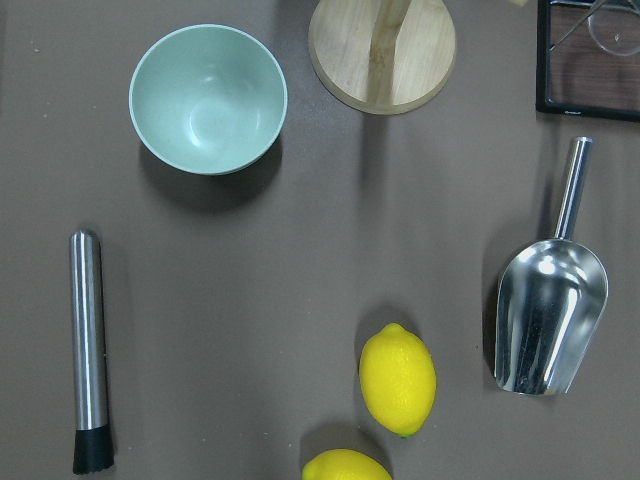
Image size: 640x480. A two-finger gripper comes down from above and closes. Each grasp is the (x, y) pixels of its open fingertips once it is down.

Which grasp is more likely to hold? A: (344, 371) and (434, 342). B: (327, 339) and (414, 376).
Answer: A

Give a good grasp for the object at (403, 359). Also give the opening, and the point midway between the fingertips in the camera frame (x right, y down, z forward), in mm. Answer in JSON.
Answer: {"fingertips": [[363, 419], [425, 334]], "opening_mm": 90, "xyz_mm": [64, 120, 401]}

